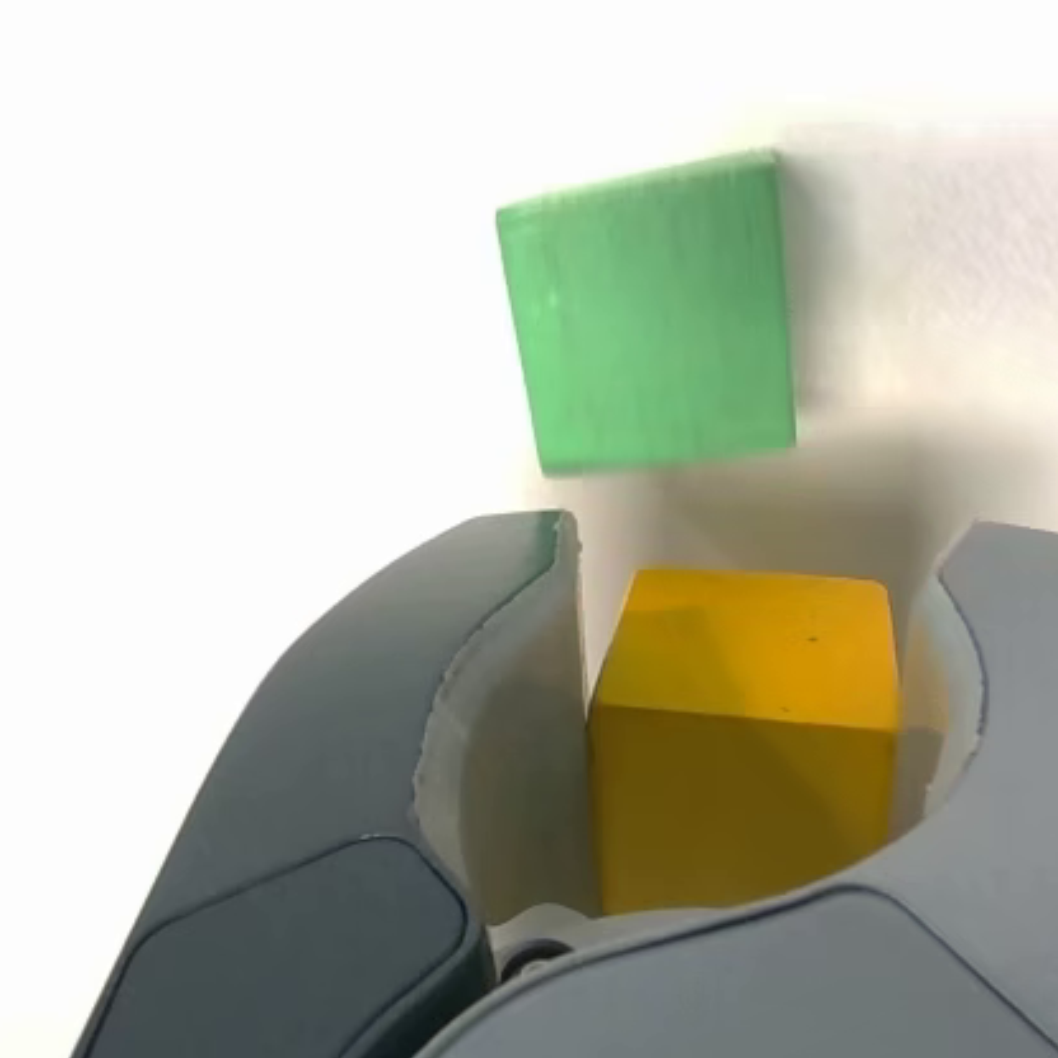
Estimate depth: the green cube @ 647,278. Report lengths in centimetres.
14 cm

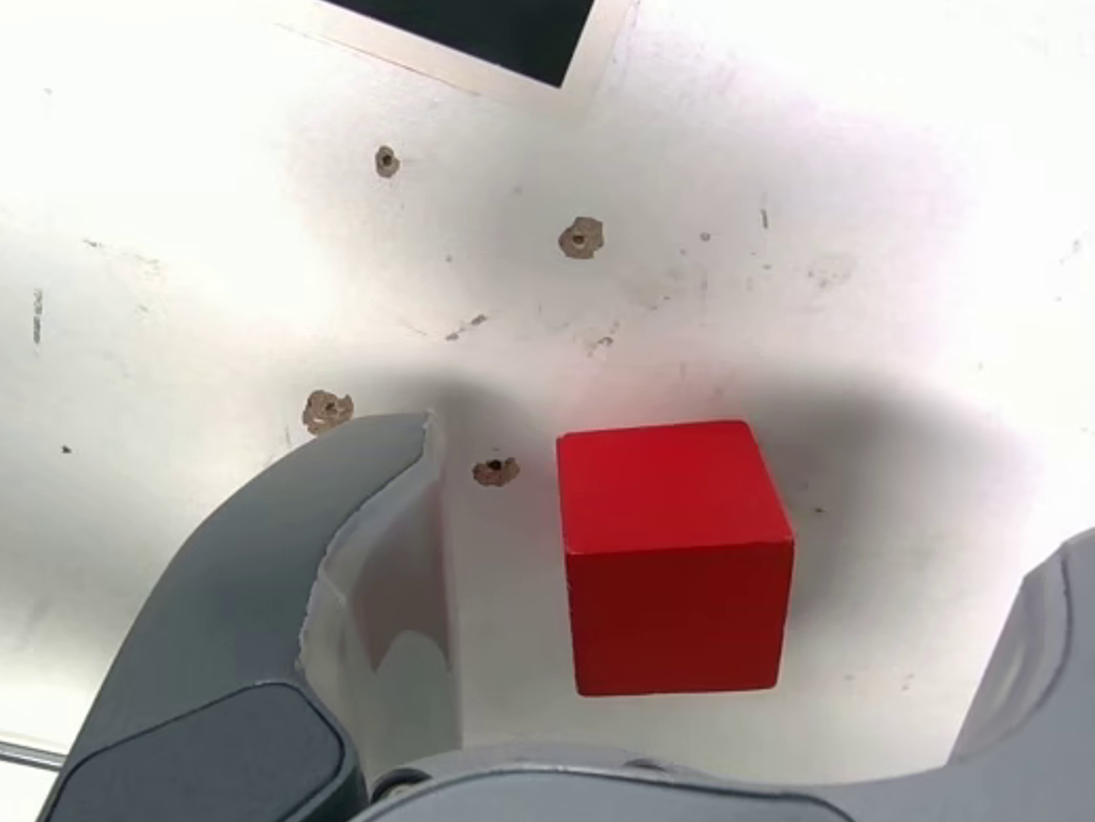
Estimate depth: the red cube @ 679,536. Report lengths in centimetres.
14 cm

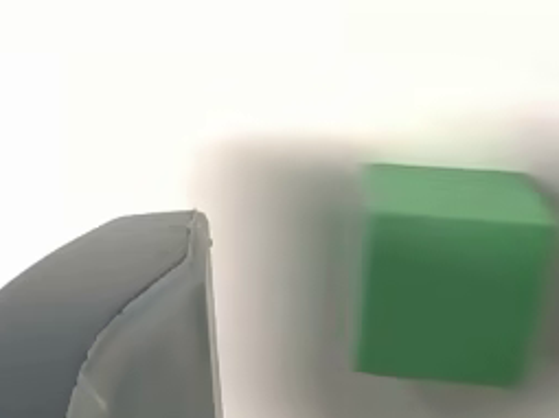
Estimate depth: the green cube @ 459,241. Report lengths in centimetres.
18 cm

